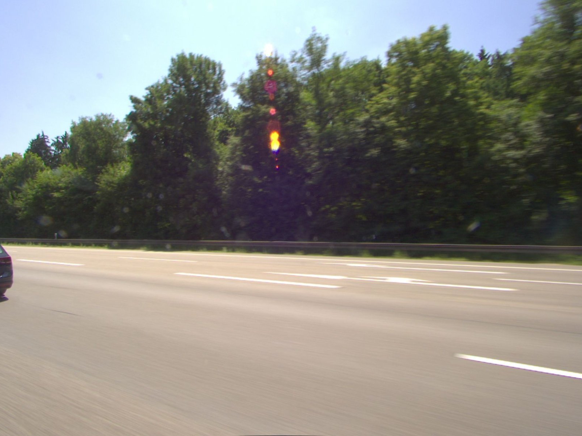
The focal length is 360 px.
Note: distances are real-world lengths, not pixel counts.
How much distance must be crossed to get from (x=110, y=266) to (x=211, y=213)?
59.8ft

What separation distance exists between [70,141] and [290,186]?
68.9 m

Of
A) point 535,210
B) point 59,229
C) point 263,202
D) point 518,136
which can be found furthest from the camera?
point 59,229

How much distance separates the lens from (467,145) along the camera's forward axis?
84.5 ft

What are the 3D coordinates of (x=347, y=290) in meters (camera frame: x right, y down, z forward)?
(1.38, 1.71, 8.68)

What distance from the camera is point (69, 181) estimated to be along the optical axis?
41.8 metres

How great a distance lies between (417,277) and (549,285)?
3266 mm

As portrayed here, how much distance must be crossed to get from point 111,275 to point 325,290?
23.6 ft

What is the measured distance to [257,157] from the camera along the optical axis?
2916 centimetres

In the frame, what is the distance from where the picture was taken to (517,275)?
1146cm

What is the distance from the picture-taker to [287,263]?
15581 millimetres

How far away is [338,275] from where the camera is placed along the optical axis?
11.5m

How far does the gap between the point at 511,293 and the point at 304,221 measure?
764 inches

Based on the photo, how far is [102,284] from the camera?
951 centimetres

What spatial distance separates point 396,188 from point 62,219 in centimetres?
4263

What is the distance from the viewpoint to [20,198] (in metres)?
50.3

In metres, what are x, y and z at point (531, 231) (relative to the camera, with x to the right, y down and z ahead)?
(13.20, 0.71, 20.07)

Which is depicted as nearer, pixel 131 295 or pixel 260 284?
pixel 131 295

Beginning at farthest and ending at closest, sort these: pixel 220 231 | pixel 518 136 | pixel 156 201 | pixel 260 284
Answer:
pixel 156 201, pixel 220 231, pixel 518 136, pixel 260 284

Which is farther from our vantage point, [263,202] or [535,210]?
[263,202]

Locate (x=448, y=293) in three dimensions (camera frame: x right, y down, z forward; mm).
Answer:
(3684, 1702, 8497)

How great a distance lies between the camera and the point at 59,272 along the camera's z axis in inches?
482

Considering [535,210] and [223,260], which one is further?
[535,210]
